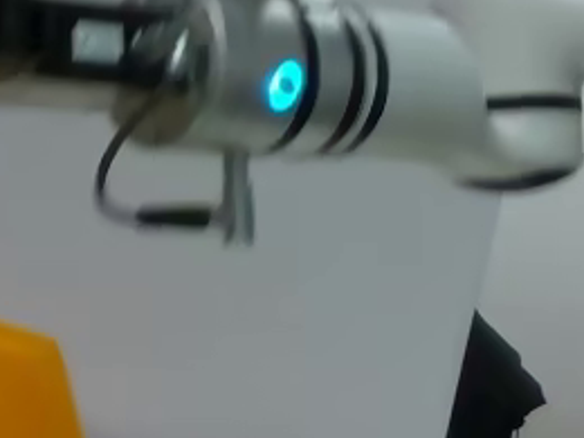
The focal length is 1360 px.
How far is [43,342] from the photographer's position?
0.560 metres

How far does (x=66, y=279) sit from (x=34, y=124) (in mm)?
101

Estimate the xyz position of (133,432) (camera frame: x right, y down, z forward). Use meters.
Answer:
(-0.099, 0.133, 0.860)

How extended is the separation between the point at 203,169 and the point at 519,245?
176.1 cm

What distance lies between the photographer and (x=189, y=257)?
852 millimetres

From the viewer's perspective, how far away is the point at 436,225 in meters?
0.838

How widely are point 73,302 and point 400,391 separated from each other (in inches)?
8.22

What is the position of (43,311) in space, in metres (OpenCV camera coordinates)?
(-0.157, 0.059, 0.862)

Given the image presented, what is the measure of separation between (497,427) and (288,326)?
0.713 meters

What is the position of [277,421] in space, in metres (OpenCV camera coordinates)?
(-0.010, 0.123, 0.852)

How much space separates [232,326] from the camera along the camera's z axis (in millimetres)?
852

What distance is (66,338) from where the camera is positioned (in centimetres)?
86.2

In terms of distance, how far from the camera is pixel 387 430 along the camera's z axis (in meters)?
0.847

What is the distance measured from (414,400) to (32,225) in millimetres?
258

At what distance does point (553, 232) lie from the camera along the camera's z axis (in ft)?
8.317

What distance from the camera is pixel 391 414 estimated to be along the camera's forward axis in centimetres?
84.6

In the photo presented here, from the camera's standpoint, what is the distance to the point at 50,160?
85.6 cm

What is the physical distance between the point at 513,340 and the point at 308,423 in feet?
5.731
